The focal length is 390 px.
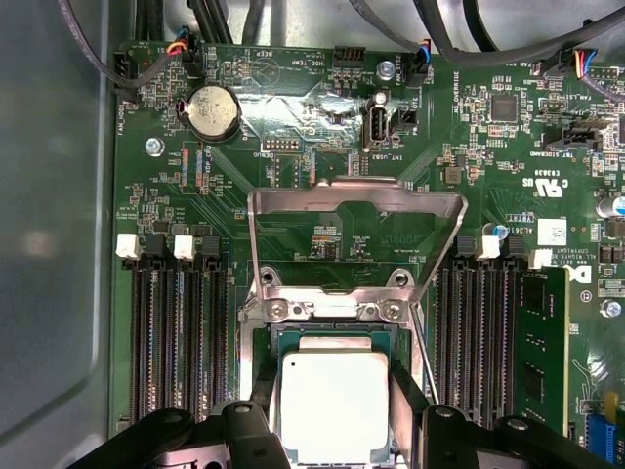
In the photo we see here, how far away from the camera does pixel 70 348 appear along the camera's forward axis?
132mm

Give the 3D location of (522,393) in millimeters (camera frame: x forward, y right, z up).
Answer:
(153, 85, -60)

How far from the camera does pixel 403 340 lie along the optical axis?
16.0 centimetres

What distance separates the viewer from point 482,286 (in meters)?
0.16

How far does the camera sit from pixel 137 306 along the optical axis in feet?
0.50

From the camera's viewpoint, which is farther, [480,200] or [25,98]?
[480,200]

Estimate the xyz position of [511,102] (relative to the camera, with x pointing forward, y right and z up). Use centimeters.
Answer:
(16.4, 8.6, 6.0)

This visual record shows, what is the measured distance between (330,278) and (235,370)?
53mm

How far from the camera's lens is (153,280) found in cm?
15.2

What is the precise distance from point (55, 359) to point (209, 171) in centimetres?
8.5

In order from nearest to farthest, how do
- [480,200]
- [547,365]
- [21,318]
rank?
[21,318]
[547,365]
[480,200]

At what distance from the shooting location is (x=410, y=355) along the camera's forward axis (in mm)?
160

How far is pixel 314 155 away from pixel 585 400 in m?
0.16

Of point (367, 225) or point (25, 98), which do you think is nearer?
point (25, 98)

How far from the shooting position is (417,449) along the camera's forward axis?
10.8 cm

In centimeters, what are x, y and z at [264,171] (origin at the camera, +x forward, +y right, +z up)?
(15.9, -1.9, 2.9)

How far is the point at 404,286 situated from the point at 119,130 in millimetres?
133

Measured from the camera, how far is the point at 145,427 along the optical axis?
0.09 meters

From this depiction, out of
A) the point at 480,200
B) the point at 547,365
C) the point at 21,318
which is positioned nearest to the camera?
the point at 21,318

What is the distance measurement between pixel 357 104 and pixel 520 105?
0.232 feet

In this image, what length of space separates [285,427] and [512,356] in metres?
0.10

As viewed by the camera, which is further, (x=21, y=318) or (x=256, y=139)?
(x=256, y=139)

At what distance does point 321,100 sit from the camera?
16.1 centimetres
